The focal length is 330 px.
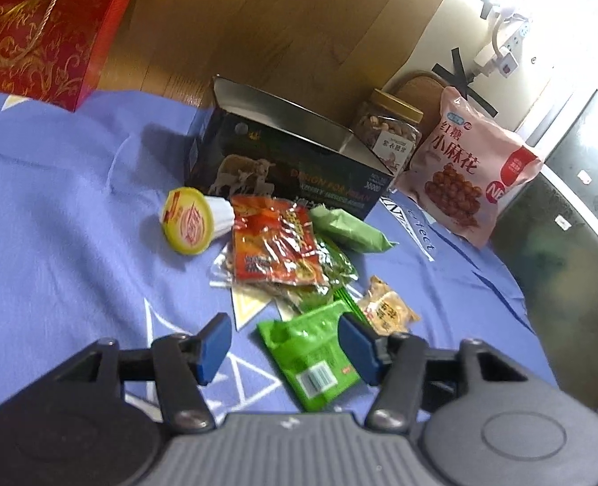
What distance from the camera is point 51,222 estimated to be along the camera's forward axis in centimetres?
17.5

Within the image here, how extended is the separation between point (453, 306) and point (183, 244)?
0.32m

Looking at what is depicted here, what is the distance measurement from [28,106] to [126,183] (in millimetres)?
156

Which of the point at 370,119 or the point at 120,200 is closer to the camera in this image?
the point at 120,200

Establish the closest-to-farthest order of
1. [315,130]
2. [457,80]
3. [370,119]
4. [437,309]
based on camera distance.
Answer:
[437,309] → [315,130] → [370,119] → [457,80]

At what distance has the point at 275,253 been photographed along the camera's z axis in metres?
0.25

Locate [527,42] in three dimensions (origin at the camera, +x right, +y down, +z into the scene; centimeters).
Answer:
(49.3, -42.6, 48.3)

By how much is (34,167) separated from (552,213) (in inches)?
34.15

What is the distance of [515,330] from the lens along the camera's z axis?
45.1cm

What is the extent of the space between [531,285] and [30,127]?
0.88 m

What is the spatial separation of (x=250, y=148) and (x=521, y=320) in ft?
1.77

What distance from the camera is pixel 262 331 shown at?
0.21 m

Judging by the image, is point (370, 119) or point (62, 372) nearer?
point (62, 372)

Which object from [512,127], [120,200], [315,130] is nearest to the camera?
[120,200]

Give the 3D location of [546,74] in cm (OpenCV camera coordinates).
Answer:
(60.1, -40.3, 55.4)

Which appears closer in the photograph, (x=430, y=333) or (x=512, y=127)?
(x=430, y=333)

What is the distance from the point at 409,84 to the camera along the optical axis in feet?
1.66

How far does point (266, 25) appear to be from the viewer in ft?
1.27

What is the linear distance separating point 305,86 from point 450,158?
0.28 m

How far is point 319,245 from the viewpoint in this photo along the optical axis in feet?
0.94

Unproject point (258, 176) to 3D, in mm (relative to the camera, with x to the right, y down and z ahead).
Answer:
(-36, -60, 294)

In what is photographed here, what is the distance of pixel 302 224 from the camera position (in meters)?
0.29

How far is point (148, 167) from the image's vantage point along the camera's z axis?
268 mm
